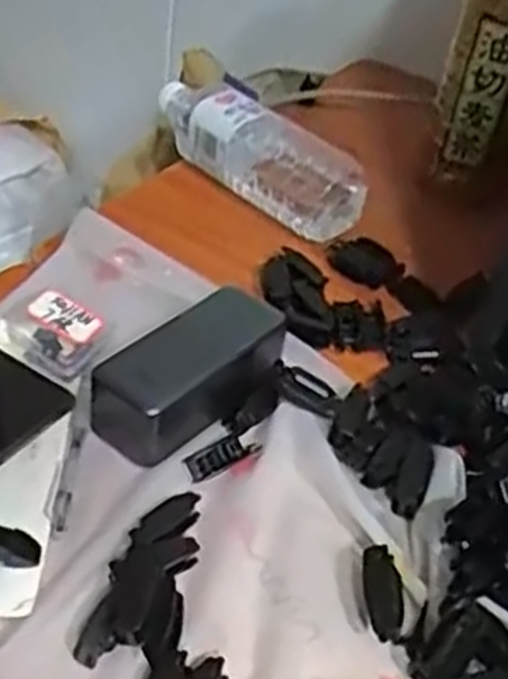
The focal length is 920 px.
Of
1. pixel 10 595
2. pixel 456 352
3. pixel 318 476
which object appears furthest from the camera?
pixel 456 352

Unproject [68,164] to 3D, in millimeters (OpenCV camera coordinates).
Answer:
(-253, -234, 1278)

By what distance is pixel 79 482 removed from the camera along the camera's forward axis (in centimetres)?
52.6

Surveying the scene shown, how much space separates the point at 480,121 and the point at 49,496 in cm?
45.7

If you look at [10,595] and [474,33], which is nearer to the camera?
[10,595]

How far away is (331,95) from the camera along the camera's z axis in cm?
88.9

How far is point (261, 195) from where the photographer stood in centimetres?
75.2

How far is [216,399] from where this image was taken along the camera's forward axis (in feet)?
1.864

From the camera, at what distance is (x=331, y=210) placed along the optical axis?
72.7 centimetres

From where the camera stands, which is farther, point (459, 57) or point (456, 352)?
point (459, 57)

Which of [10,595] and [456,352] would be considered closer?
[10,595]

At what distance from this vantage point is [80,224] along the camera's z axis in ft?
2.155

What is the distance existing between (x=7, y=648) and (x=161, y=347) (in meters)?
0.203

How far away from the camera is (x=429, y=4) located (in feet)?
3.124

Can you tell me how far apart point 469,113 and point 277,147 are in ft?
0.491

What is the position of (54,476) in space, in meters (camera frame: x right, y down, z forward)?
(-0.116, 0.079, 0.523)

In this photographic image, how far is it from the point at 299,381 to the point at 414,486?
9.6cm

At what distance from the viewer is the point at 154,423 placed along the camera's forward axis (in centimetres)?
53.9

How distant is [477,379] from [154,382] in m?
0.210

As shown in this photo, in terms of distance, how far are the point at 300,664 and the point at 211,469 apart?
0.132 meters

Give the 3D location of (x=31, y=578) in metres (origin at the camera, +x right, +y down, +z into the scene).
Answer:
(-0.117, 0.126, 0.470)

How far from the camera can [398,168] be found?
0.849 metres

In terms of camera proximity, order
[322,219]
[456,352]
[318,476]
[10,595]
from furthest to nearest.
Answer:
[322,219] → [456,352] → [318,476] → [10,595]
